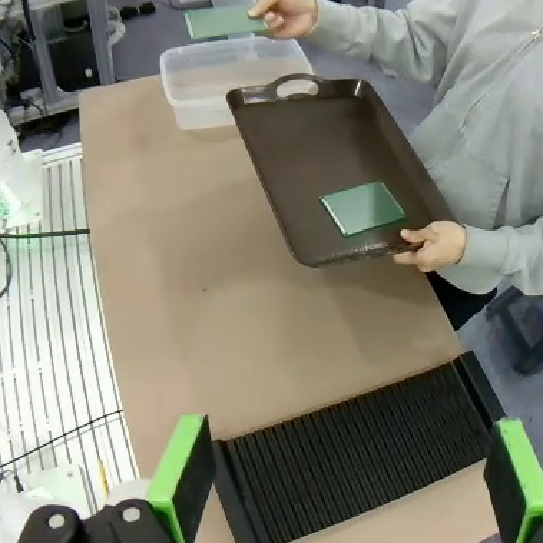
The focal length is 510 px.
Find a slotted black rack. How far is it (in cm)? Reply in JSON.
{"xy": [295, 476], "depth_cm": 73.9}
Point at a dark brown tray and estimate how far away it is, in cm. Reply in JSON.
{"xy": [321, 142], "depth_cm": 85.6}
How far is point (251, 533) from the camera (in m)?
0.669
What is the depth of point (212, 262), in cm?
91.8
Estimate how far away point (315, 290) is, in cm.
92.5
